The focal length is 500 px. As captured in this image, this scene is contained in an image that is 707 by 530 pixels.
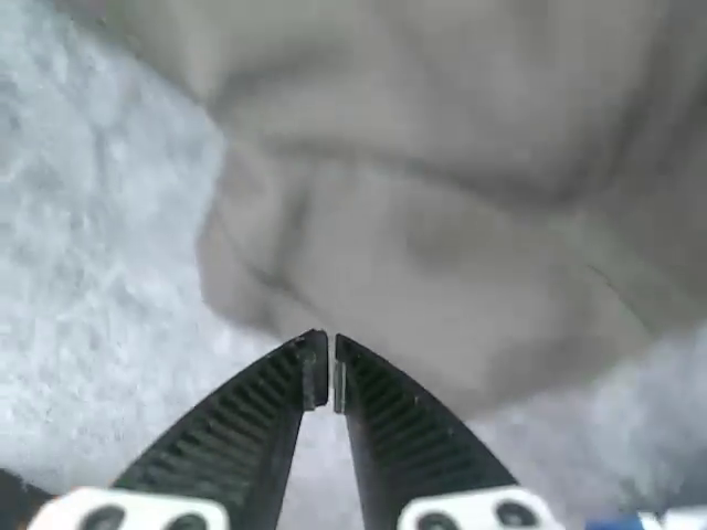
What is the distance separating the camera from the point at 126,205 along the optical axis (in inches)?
6.26

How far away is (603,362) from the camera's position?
0.18 metres

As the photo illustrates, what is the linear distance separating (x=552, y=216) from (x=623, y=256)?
0.03m

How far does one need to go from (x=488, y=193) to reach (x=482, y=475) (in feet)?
0.29

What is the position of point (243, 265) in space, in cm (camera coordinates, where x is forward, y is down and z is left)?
(16.8, 0.0, 4.1)

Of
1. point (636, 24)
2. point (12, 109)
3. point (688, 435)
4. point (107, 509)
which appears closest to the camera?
point (107, 509)

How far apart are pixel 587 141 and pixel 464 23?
47mm

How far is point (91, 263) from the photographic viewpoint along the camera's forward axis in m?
0.17

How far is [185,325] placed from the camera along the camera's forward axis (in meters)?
0.18

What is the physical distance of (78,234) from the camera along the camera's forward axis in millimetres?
165

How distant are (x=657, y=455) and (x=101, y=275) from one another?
0.23 m

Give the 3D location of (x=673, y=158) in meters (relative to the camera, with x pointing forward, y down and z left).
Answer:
(0.141, -0.030, -0.087)

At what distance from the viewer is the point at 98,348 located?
0.626 ft

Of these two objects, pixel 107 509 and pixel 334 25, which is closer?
pixel 107 509

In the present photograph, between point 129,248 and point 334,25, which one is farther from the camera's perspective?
point 129,248

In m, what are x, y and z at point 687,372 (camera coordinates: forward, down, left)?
(0.180, 0.039, -0.116)

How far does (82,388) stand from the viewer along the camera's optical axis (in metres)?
0.20

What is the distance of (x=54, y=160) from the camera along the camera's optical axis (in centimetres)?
15.2

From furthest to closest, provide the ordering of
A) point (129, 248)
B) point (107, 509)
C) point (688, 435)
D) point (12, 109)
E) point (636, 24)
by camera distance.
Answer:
point (688, 435) → point (129, 248) → point (12, 109) → point (636, 24) → point (107, 509)

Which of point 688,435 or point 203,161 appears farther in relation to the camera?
point 688,435

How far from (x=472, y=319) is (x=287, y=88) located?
0.316 ft

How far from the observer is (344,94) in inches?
5.42

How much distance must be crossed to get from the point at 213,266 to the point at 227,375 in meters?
0.05
